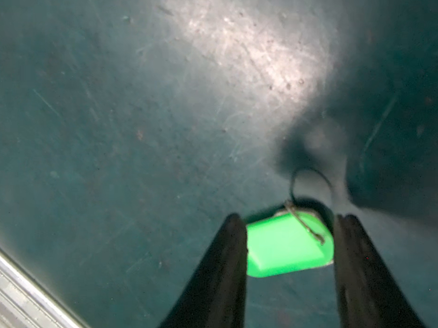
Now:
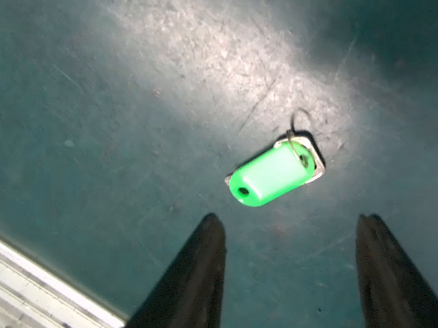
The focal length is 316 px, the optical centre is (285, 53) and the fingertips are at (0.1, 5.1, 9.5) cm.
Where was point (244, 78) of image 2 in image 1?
[241, 131]
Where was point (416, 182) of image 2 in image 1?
out of view
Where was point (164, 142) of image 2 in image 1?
[150, 191]
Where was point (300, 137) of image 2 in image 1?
[311, 210]
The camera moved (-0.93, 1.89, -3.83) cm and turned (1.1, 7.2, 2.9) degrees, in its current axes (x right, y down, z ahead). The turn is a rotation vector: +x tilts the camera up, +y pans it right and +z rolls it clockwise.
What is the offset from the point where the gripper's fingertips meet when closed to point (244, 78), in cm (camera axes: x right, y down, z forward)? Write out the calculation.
Same point in image 1: (241, 131)
Lens distortion: small
With the camera's turn undone = (241, 131) rotated by (-1.1, -7.2, -2.9) degrees = (204, 143)
Shift in y = 143 - 78 = 65 px
Pixels from centre = 143 - 53 = 90 px
Depth = (focal length × move down - pixels from centre × move ahead) / shift = (316 × 1.89 - 90 × (-3.83)) / 65 = (597.24 - (-344.7)) / 65 = 941.94 / 65 = 14.5 cm
Right of the camera = (x - centre x) × depth / focal length = (244 - 285) × 14.5 / 316 = -1.9 cm
Down from the camera = (y - centre y) × depth / focal length = (78 - 53) × 14.5 / 316 = 1.1 cm
From the fingertips = (right, down, depth) - fingertips = (-1.9, 1.1, 14.5) - (0.1, 5.1, 9.5) = (-2.0, -4.0, 5.0) cm
Between the fingers? no
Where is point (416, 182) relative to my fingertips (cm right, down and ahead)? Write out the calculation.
Same point in image 1: out of view, so can't triangulate
Estimated depth ≈ 14.5 cm
Right of the camera ≈ 6.0 cm
Down from the camera ≈ 5.5 cm
From the fingertips = (right, down, depth) - fingertips = (6.0, 5.5, 14.5) - (0.1, 5.1, 9.5) = (5.9, 0.4, 5.0) cm
Between the fingers? no
